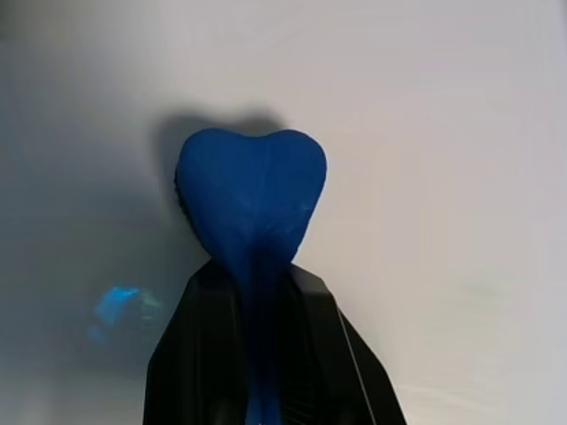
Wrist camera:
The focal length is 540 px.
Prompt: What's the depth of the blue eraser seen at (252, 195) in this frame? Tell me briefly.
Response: The blue eraser seen at (252, 195) lies at roughly 13.2 cm from the camera.

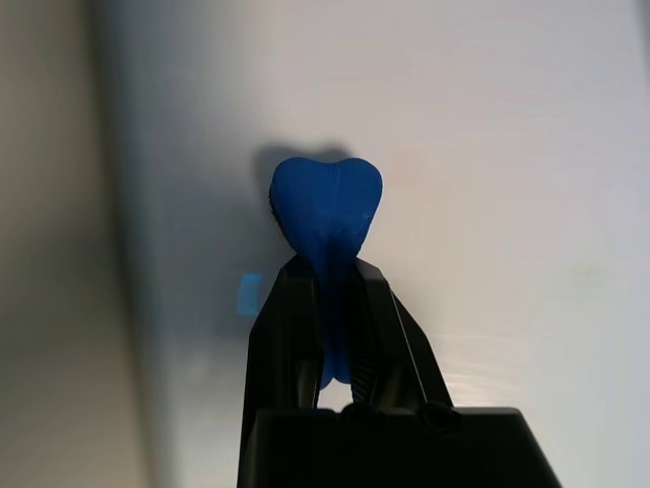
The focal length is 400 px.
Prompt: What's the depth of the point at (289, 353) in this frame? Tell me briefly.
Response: The point at (289, 353) lies at roughly 8.6 cm from the camera.

